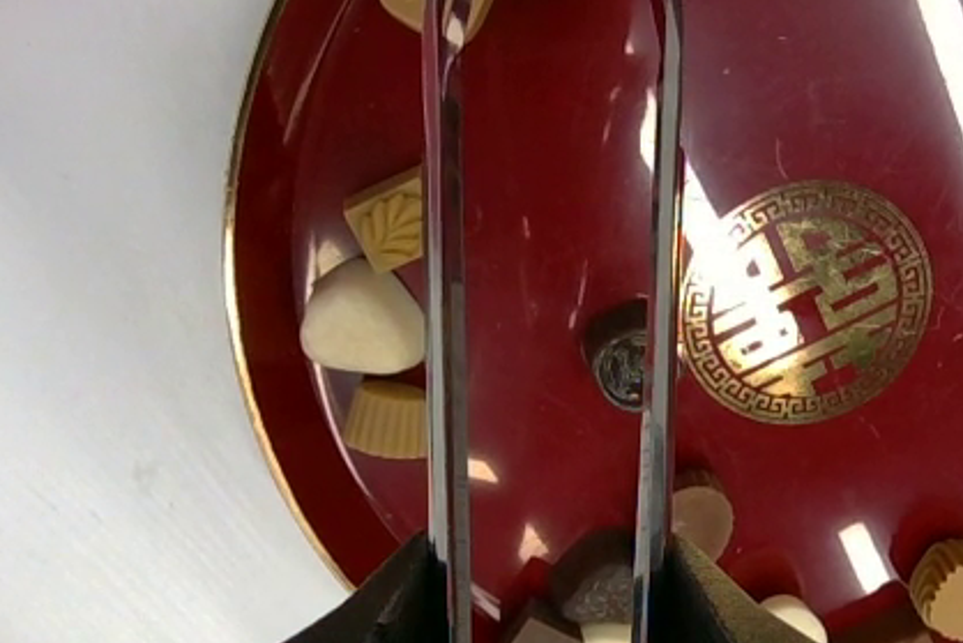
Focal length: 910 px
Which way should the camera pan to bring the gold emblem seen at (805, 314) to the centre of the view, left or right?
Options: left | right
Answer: right
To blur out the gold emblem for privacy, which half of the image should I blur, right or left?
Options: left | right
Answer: right
